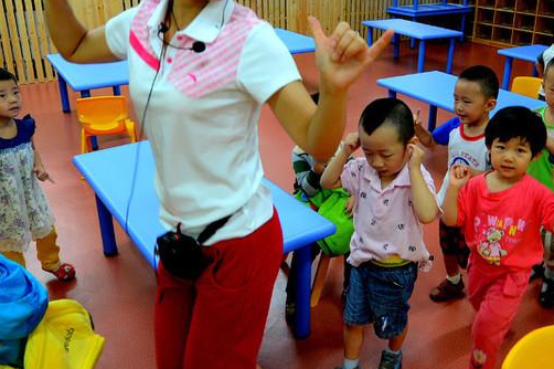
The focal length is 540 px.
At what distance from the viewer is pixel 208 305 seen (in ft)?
4.21

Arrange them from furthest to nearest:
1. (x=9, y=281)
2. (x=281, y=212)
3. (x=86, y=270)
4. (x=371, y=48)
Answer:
(x=86, y=270) → (x=281, y=212) → (x=9, y=281) → (x=371, y=48)

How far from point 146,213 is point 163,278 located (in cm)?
75

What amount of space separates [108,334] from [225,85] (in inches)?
64.4

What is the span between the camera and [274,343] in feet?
7.47

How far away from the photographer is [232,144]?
1.14 m

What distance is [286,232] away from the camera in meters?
1.92

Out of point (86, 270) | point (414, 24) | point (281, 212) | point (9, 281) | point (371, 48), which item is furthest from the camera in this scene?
point (414, 24)

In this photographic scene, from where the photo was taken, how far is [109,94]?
580 centimetres

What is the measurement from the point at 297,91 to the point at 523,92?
315 centimetres

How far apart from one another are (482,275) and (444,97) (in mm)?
1904

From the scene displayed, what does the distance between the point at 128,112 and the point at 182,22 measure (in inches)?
121

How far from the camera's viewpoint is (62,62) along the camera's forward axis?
15.0 feet

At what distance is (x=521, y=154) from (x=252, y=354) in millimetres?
1034

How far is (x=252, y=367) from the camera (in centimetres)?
141

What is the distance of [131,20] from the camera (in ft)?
4.05

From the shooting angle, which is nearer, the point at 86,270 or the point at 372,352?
the point at 372,352

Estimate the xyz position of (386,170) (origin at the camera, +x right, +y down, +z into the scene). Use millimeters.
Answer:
(362, -50, 1704)

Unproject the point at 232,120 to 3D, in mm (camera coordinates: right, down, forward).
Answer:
(-85, -135, 1104)

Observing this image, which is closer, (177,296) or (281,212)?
(177,296)

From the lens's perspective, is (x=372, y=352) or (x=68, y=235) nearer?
(x=372, y=352)

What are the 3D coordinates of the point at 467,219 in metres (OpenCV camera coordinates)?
(0.66, 0.11, 1.81)

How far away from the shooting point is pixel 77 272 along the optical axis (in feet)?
9.18
